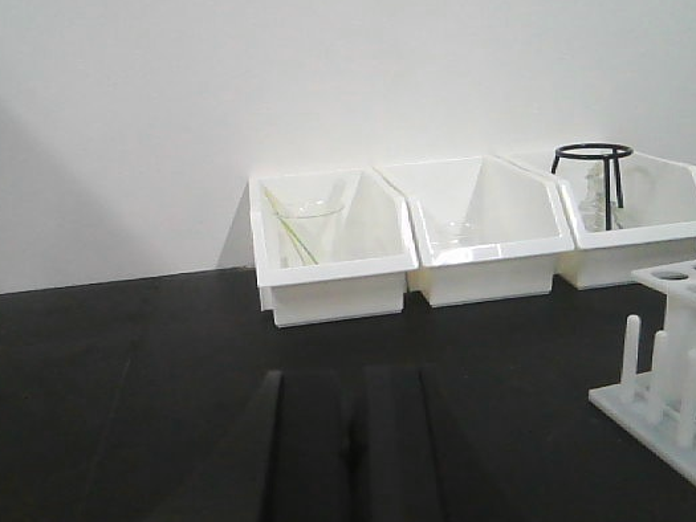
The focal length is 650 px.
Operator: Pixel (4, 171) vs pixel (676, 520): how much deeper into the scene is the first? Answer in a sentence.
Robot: Pixel (4, 171) is more remote from the camera than pixel (676, 520) by 16 in.
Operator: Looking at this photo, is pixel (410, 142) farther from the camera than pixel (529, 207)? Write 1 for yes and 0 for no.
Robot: 1
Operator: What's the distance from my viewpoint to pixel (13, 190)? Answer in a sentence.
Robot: The camera is separated from pixel (13, 190) by 31 in.
